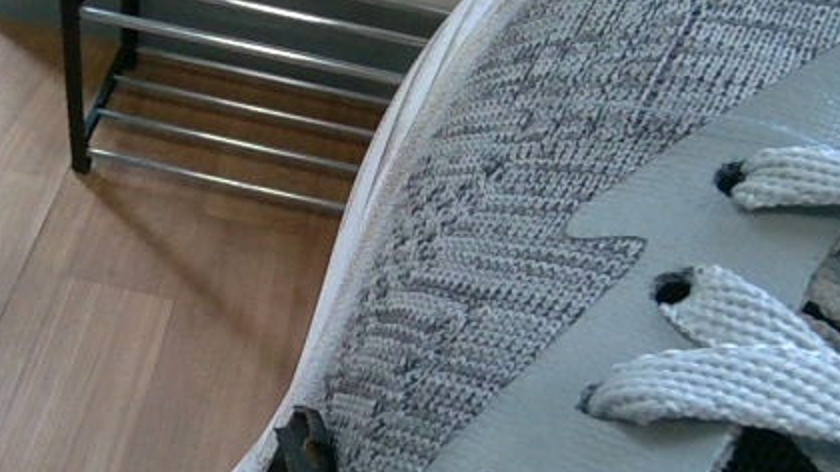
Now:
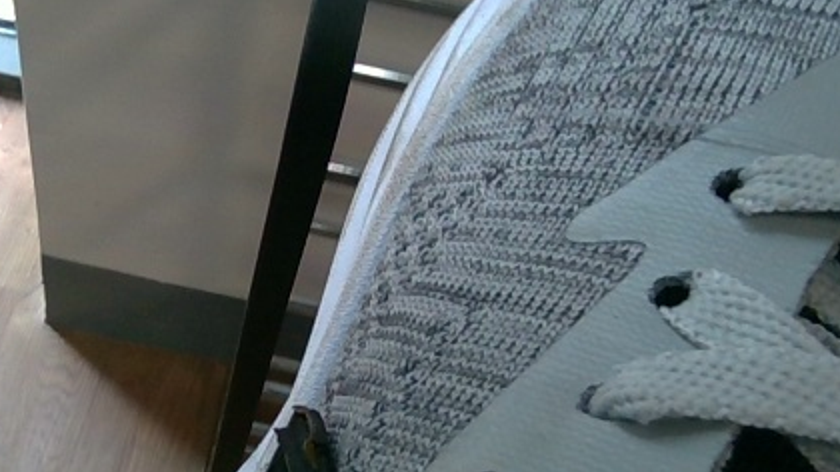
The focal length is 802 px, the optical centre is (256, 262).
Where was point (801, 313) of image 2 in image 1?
on the gripper
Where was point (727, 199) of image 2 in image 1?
on the gripper
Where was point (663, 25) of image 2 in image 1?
moved
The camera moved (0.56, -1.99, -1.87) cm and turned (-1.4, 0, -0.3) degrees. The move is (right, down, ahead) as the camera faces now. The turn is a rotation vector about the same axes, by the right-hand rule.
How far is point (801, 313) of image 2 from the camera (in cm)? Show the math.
Match in image 1: it moves with the camera, so can't triangulate
Depth ≈ 7.0 cm
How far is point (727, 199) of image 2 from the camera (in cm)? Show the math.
Match in image 1: it moves with the camera, so can't triangulate
Depth ≈ 7.7 cm
